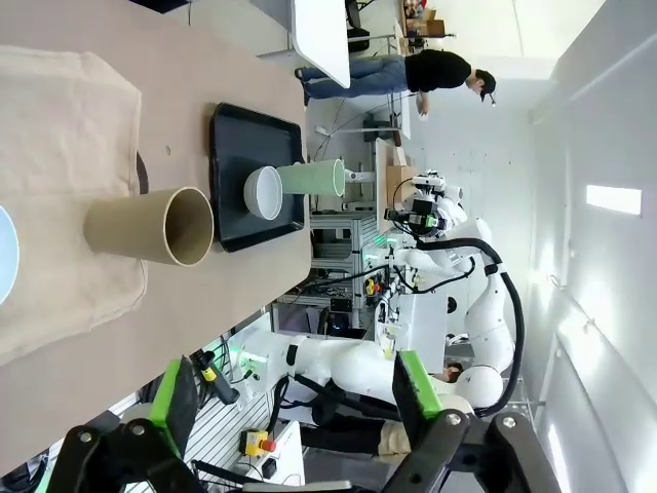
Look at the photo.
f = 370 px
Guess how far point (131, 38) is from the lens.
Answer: about 44.7 cm
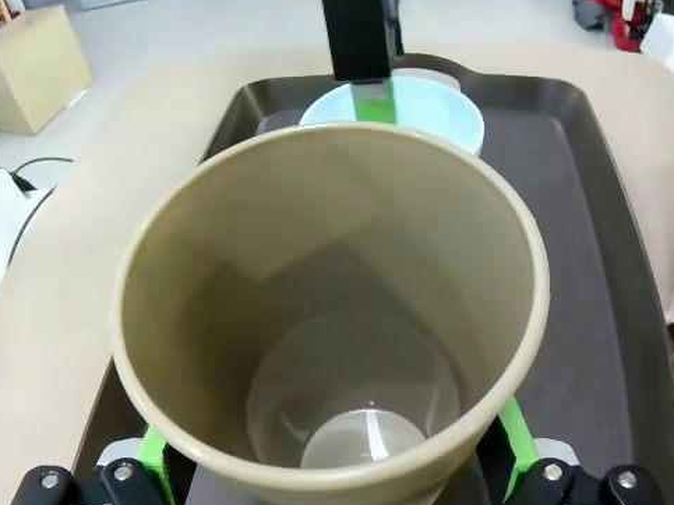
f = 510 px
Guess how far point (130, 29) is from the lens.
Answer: about 290.2 cm
